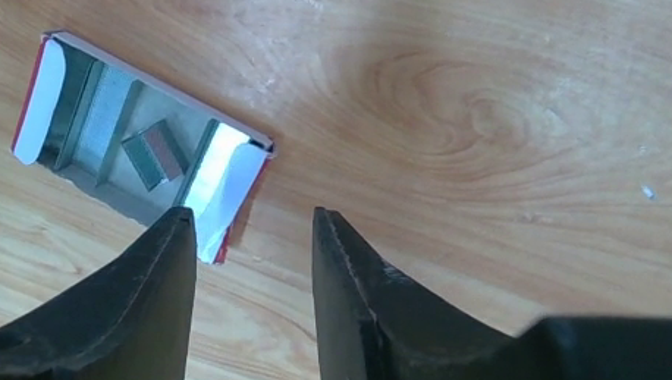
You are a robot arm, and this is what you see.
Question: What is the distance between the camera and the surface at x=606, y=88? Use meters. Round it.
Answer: Depth: 0.15 meters.

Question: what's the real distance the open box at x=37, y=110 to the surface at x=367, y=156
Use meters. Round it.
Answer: ~0.09 meters

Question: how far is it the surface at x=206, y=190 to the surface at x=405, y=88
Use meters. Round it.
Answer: ~0.06 meters

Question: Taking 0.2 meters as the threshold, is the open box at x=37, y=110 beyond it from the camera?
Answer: No.

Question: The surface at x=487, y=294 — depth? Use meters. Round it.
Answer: It's roughly 0.18 meters from the lens.

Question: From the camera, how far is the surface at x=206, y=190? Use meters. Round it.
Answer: The surface at x=206, y=190 sits about 0.17 meters away.

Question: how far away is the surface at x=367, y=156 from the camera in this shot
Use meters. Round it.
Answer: Maybe 0.17 meters.

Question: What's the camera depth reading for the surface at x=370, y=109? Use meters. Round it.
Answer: Its depth is about 0.16 meters.

